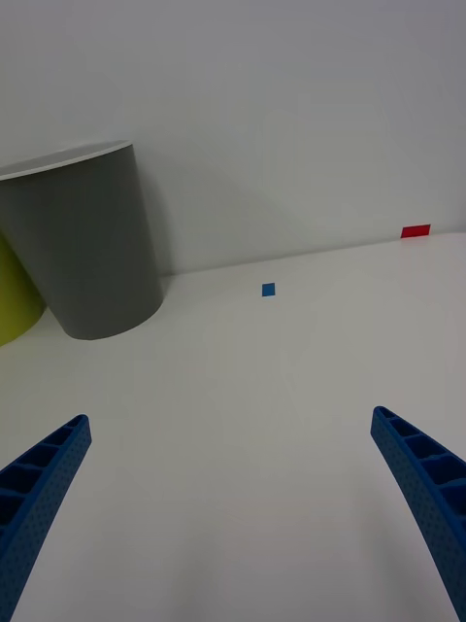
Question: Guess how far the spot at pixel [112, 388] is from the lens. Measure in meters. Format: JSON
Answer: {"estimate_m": 0.428}

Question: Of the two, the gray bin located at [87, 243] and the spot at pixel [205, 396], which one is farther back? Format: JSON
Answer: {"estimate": "gray bin located at [87, 243]"}

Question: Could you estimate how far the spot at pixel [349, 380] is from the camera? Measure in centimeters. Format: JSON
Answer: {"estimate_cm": 37.2}

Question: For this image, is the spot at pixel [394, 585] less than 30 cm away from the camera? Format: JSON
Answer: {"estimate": true}

